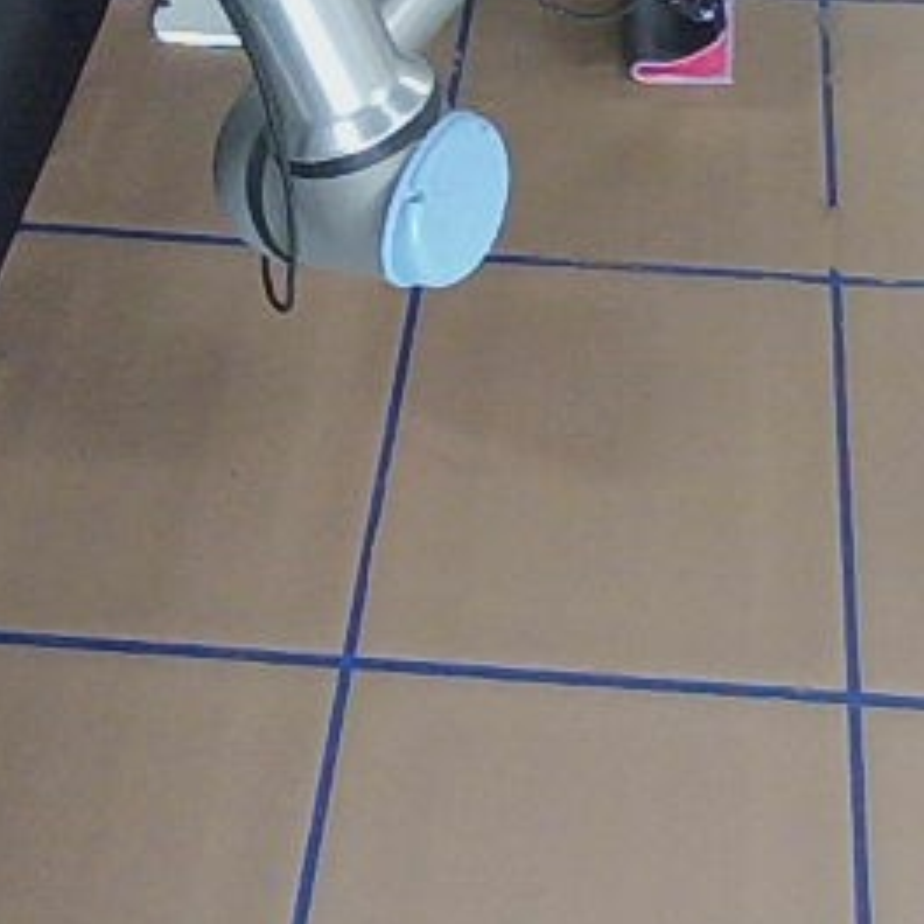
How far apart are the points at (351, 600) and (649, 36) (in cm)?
68.5
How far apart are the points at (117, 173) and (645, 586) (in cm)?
68.3
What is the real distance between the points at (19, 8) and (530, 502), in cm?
82.9
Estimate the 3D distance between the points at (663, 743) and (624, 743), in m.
0.029
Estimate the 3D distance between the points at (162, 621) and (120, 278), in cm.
35.6
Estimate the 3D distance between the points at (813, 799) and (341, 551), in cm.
42.4
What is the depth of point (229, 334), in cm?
119.8
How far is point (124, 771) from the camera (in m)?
0.973
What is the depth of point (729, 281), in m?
1.229
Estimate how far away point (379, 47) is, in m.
0.785
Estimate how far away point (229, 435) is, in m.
1.136
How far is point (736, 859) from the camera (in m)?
0.937
